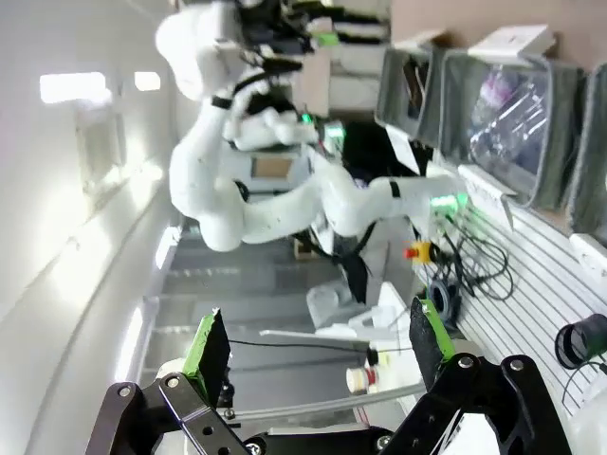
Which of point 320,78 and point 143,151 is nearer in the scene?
point 320,78

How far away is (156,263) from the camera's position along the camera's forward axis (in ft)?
13.839

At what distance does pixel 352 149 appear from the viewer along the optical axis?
195.7cm

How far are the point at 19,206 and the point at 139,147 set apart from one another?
8.092ft

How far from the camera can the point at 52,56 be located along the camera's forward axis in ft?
5.449

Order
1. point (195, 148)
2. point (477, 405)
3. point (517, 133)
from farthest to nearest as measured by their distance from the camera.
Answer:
point (195, 148)
point (517, 133)
point (477, 405)

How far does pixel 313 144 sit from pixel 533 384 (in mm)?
2449

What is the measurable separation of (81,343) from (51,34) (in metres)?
2.206

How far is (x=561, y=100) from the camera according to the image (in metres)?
0.336

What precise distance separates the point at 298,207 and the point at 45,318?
1.858 metres

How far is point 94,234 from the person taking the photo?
98.93 inches

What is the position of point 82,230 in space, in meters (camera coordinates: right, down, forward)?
(-1.713, -0.020, 2.289)

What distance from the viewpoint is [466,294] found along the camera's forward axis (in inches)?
35.22

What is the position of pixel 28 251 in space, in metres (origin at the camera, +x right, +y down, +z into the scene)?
(-1.621, 0.108, 1.574)

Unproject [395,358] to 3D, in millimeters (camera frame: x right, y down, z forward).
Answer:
(313, 431, 1107)

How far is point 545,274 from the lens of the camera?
59.9 cm

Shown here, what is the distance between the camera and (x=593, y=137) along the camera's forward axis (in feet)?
0.952

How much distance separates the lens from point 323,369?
11.880 ft

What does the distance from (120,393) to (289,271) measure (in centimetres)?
479.0

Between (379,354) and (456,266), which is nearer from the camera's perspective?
(456,266)

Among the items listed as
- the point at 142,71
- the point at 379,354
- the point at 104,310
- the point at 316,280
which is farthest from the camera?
the point at 316,280

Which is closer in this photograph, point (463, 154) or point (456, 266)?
point (463, 154)

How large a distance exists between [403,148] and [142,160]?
3.842m
